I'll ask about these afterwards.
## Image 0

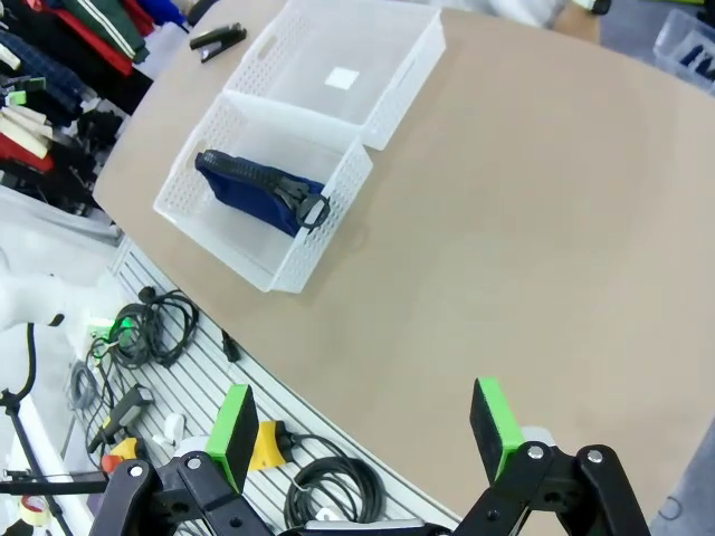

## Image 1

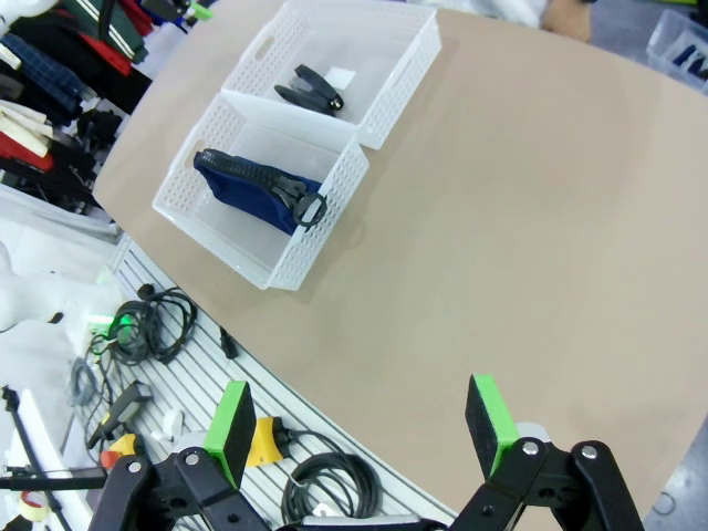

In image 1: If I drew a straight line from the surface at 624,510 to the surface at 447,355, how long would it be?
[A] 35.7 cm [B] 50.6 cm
[A] 35.7 cm
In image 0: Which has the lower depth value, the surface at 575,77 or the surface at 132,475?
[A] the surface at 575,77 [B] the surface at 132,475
[B] the surface at 132,475
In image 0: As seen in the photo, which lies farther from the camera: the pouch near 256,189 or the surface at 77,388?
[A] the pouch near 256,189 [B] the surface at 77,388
[B] the surface at 77,388
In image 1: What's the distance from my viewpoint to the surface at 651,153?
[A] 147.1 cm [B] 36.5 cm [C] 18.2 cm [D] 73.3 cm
[B] 36.5 cm
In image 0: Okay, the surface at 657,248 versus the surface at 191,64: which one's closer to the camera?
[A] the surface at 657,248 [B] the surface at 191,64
[A] the surface at 657,248
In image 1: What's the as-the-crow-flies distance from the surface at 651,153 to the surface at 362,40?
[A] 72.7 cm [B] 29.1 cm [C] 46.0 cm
[C] 46.0 cm
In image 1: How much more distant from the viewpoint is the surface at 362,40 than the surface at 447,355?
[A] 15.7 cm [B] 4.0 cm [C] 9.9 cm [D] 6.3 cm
[A] 15.7 cm
